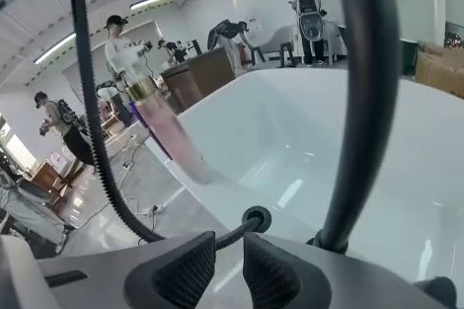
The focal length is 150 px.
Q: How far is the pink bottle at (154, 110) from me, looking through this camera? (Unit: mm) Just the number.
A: 200
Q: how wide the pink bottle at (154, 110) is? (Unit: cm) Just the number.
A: 4.3
